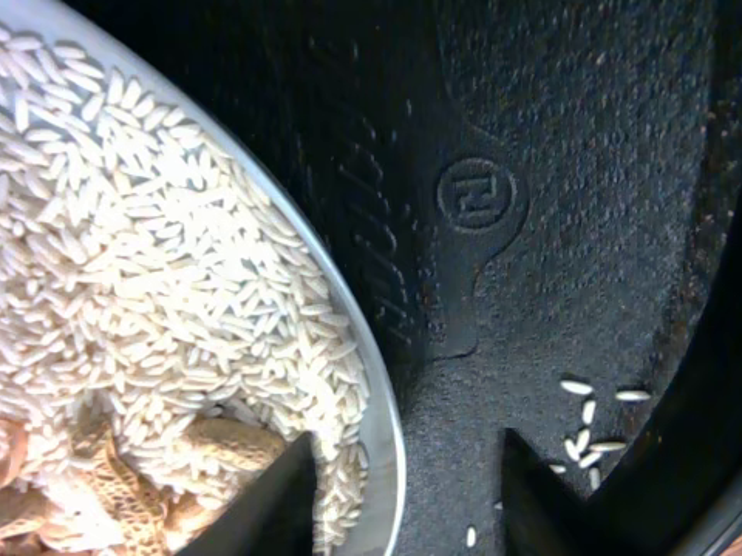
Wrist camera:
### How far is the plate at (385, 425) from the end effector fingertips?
0.6in

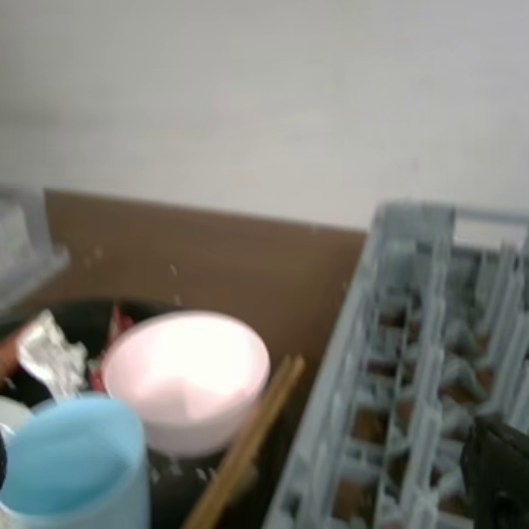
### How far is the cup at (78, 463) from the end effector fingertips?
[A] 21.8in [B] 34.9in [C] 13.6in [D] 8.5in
[D]

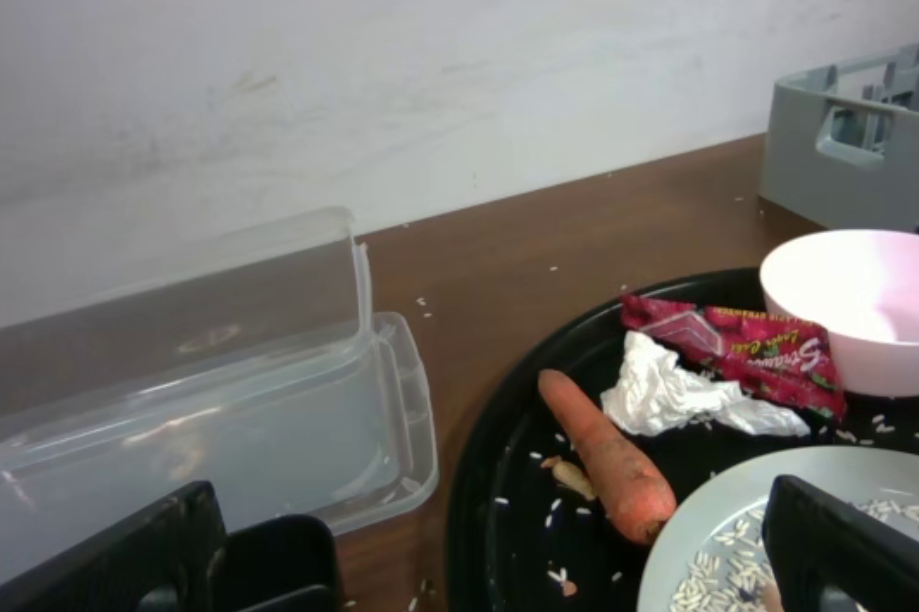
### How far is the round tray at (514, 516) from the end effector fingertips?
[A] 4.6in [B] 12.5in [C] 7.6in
[C]

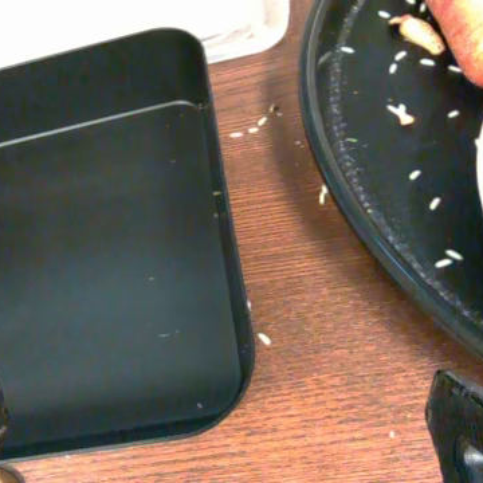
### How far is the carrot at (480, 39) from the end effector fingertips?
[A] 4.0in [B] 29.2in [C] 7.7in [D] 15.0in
[C]

